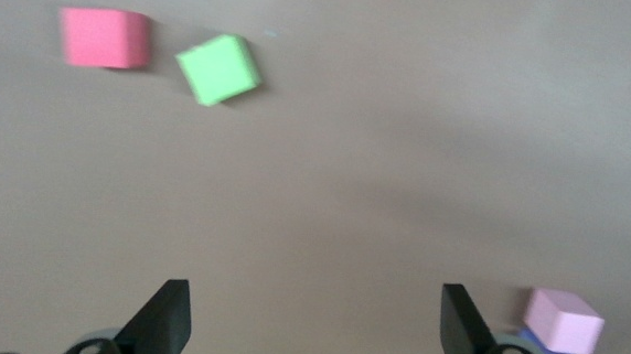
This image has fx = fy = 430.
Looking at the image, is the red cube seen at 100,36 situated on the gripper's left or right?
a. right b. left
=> b
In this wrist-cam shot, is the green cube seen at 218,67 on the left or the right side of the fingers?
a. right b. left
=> b
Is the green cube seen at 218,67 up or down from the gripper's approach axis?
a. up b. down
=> a
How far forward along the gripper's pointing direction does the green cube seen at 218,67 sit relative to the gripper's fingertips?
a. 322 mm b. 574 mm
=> a
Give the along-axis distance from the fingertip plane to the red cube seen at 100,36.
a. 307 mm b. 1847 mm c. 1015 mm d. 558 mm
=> a
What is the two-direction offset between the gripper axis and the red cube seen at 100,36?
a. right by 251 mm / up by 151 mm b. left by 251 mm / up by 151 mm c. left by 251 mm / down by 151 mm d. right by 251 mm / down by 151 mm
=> b
